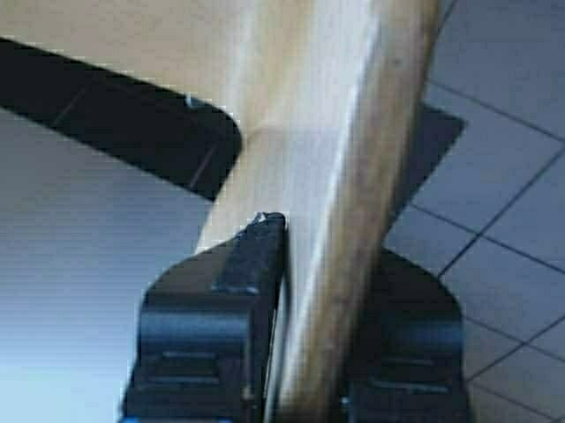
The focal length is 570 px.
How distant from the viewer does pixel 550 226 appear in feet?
3.389

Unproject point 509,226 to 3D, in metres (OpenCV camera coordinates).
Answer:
(0.372, 0.057, 1.059)

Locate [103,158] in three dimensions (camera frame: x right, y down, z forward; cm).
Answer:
(-35.2, -6.6, 98.4)

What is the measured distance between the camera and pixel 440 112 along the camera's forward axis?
36.31 inches

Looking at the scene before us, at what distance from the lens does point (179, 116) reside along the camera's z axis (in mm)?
1080

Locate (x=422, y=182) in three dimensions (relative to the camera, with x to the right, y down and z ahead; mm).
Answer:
(206, -25, 1038)

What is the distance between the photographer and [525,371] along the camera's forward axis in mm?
1334

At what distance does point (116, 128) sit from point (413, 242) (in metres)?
0.615

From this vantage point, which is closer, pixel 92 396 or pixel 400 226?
pixel 92 396

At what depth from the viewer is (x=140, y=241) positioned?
92.6 cm

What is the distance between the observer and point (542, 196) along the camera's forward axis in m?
0.991

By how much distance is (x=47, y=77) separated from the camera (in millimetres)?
1014

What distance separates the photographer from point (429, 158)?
996 millimetres

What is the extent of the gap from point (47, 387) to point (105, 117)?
1.578 ft

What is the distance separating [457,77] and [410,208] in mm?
305

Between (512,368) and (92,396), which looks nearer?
(92,396)

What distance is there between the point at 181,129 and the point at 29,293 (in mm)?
408

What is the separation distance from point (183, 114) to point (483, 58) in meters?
0.548

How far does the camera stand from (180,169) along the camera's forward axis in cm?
103.9

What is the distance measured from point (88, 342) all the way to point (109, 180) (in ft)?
0.935

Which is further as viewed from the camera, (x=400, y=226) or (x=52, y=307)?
(x=400, y=226)
